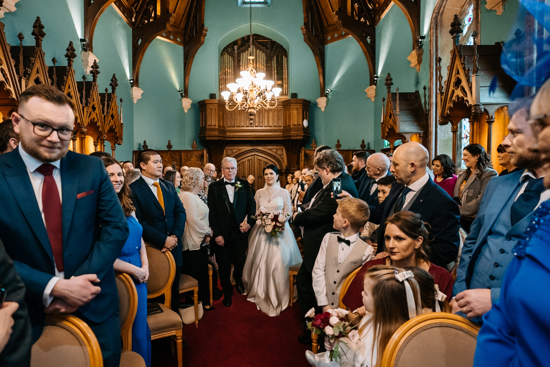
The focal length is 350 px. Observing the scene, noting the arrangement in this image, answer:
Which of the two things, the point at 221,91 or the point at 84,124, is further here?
the point at 221,91

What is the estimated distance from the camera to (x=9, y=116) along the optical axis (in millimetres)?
4218

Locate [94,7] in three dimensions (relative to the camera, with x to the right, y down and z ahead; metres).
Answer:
(-4.08, -3.95, 7.83)

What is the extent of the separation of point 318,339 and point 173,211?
1.93 m

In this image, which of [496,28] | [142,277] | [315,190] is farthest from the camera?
[496,28]

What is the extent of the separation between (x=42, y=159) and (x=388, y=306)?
5.16 ft

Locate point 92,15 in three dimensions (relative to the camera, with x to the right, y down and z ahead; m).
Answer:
(-4.12, -3.80, 7.84)

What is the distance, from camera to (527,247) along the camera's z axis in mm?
775

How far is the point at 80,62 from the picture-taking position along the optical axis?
7.51 m

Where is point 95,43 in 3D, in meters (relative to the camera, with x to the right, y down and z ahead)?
(-4.35, -3.38, 8.41)

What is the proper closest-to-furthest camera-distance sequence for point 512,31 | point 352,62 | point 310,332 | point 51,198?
1. point 512,31
2. point 51,198
3. point 310,332
4. point 352,62

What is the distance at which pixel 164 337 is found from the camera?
2721mm

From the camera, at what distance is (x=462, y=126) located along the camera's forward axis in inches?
259

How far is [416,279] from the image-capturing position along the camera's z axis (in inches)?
61.0

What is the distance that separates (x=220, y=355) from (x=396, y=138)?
6.69 m

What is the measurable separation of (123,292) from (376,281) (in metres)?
1.34

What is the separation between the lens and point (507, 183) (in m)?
1.64

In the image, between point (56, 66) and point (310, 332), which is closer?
point (310, 332)

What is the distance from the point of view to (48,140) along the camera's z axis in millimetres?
1347

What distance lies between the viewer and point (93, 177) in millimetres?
1550

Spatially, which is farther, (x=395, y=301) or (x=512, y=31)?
(x=395, y=301)

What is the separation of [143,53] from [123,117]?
7.49 ft

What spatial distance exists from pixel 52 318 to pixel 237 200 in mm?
3265
